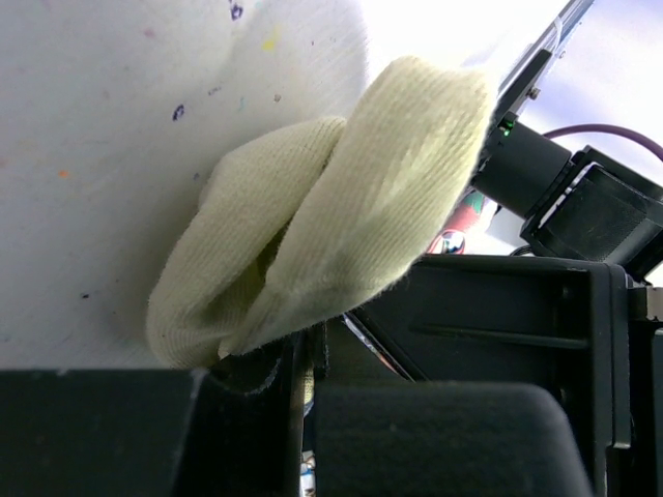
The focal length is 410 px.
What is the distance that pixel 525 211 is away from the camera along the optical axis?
319mm

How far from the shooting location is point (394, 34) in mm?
92

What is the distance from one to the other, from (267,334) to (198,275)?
1.8 centimetres

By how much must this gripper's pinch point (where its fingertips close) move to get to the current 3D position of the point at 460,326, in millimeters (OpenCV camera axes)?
(46, 5, -25)

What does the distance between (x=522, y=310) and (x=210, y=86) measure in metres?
0.110

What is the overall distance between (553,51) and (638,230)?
0.771ft

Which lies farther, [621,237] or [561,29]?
[561,29]

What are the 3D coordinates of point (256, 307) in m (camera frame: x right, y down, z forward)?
(-0.013, 0.010, 0.071)

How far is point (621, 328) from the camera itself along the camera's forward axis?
112 mm

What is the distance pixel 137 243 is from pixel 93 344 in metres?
0.022

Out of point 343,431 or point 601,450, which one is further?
point 601,450

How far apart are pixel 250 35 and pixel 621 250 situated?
0.307 metres

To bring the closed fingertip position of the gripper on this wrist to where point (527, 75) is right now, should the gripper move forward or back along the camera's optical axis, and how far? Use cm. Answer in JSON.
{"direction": "forward", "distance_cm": 17.9}

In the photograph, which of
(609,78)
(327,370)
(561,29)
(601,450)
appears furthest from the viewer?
(609,78)

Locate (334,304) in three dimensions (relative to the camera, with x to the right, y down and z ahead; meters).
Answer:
(0.001, 0.009, 0.071)

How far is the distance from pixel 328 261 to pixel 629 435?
0.342 feet

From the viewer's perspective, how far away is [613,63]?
0.502 meters

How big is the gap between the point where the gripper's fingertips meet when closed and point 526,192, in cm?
23.4

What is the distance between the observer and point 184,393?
3.3cm

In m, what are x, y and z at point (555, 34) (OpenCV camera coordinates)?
(0.201, -0.192, 0.356)

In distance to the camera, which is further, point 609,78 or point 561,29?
point 609,78

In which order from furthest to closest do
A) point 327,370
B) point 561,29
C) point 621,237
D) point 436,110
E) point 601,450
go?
point 561,29, point 621,237, point 601,450, point 327,370, point 436,110

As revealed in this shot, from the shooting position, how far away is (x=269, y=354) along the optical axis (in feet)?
0.285

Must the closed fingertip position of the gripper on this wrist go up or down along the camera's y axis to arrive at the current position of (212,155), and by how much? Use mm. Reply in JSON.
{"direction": "up", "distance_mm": 33}

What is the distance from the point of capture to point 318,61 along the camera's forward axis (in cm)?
7.4

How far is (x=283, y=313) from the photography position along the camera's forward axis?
0.069 meters

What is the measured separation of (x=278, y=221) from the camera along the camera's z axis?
0.063 m
